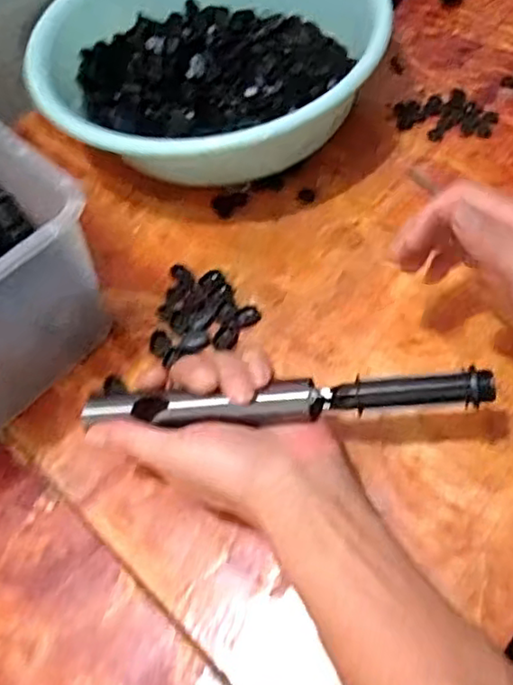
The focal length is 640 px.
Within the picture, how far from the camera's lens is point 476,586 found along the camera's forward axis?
381 millimetres

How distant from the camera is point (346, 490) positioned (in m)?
0.375

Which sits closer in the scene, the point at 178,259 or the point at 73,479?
the point at 73,479

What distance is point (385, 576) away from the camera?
0.349 meters

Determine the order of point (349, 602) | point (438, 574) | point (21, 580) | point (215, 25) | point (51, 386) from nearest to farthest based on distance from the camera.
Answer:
point (349, 602)
point (438, 574)
point (21, 580)
point (51, 386)
point (215, 25)

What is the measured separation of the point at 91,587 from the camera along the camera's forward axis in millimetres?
432

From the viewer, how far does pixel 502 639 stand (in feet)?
1.196

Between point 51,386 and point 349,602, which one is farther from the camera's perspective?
point 51,386

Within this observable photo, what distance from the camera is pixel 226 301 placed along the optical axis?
503 millimetres

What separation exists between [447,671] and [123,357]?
0.974 feet

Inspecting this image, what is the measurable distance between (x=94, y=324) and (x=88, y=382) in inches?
1.75

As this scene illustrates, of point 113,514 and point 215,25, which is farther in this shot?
point 215,25

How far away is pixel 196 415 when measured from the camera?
403mm

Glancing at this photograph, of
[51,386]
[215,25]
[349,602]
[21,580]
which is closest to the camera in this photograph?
[349,602]

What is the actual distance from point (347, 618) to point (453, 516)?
9.8 cm

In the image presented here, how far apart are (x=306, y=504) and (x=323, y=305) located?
0.562 feet

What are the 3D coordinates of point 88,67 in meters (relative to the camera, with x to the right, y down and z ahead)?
(-0.151, -0.253, 0.588)

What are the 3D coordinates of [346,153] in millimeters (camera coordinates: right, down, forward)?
(81, -171, 558)

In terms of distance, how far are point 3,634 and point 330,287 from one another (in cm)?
29.6

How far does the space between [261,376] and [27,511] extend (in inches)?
7.37

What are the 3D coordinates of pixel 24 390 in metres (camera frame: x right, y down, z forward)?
(-0.158, 0.029, 0.492)

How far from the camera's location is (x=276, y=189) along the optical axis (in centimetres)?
54.9

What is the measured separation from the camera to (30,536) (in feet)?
1.498
